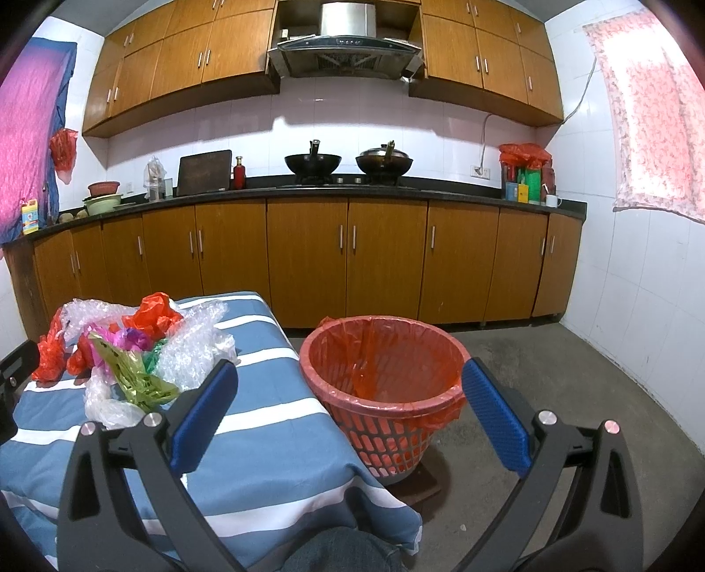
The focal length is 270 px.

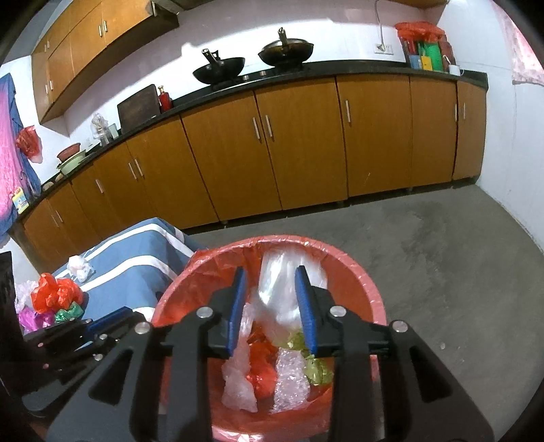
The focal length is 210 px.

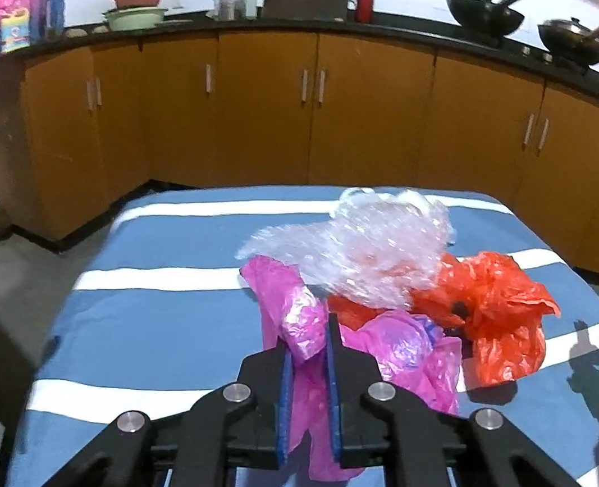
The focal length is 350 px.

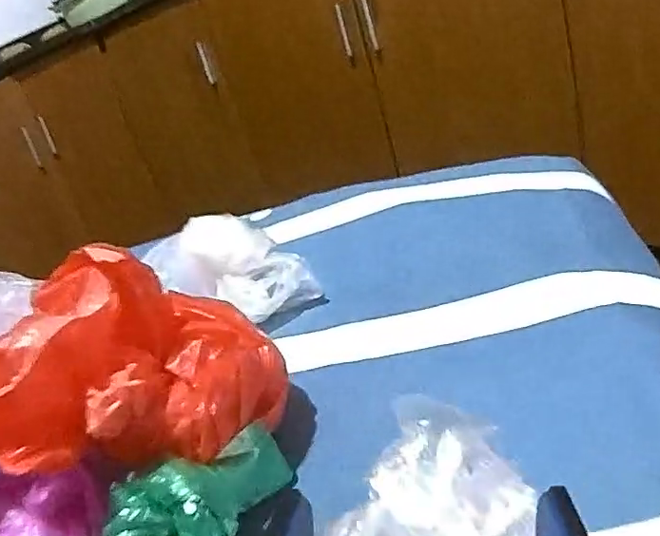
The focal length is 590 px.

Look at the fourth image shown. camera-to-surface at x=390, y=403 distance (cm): 23
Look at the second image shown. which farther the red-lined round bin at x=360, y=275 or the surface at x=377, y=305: red-lined round bin at x=360, y=275
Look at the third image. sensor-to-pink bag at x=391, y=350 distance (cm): 14
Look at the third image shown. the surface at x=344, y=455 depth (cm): 6
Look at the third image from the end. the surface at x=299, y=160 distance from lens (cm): 100
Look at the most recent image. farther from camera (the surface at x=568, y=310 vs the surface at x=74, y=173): surface at x=74, y=173
